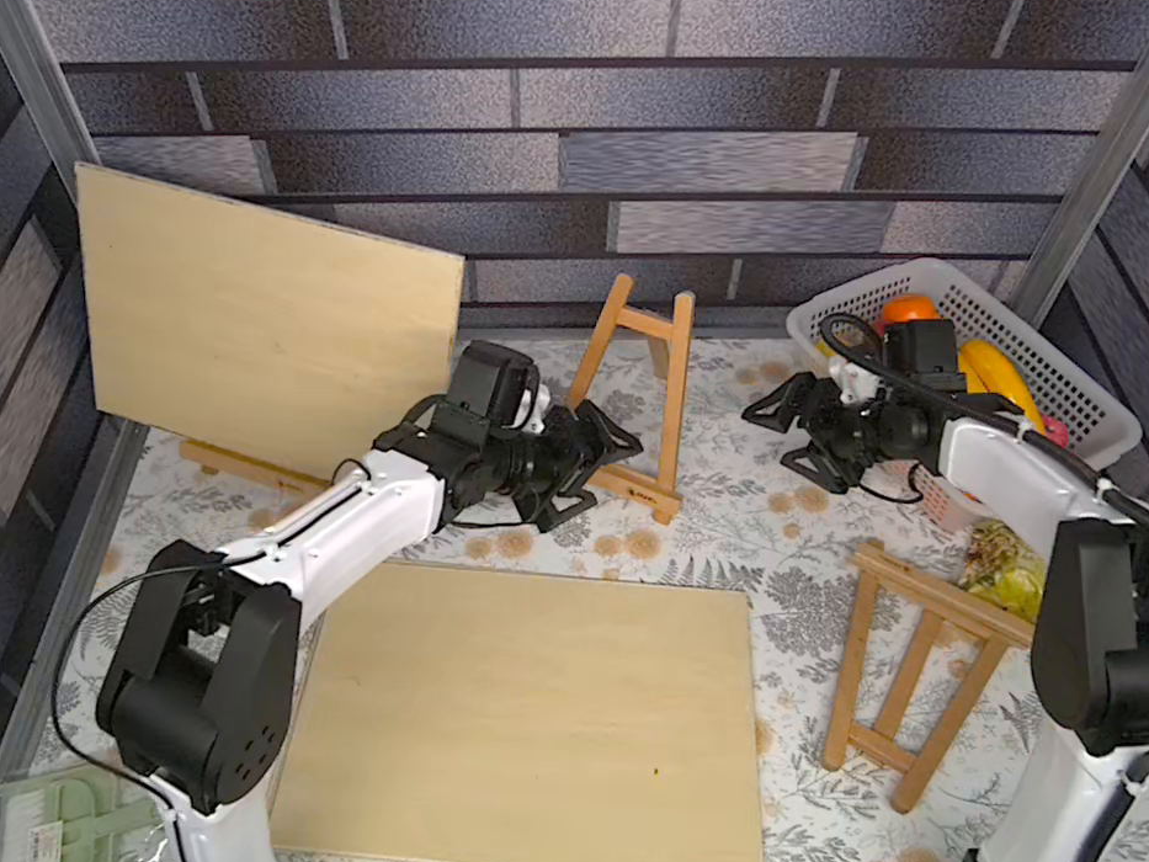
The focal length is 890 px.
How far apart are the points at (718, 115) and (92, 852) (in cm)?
98.4
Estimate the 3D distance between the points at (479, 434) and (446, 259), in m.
0.219
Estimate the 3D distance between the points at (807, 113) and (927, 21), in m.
0.150
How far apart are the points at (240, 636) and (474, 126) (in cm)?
71.9
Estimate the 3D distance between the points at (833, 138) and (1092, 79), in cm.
27.8
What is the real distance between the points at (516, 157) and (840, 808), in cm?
78.3
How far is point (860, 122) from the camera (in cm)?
103.9
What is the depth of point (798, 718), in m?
0.896
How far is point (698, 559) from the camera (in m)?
1.017
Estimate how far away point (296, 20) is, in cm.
93.6
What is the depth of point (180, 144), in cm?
104.7
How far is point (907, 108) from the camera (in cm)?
102.2
